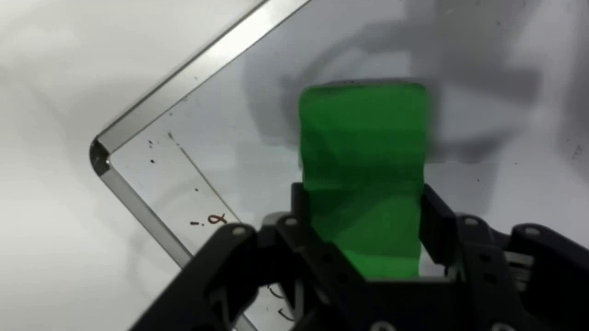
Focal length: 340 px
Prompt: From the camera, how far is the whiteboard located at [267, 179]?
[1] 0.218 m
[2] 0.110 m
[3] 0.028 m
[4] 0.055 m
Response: 1

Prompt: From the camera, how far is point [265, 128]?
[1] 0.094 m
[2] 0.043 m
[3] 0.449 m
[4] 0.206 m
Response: 4

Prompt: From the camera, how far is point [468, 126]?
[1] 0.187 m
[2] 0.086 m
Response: 1

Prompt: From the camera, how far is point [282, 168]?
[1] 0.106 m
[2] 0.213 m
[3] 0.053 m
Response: 2

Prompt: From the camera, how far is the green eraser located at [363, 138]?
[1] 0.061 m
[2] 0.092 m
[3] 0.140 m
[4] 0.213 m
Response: 3

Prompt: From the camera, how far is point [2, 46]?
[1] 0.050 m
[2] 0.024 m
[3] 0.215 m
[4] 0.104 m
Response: 3

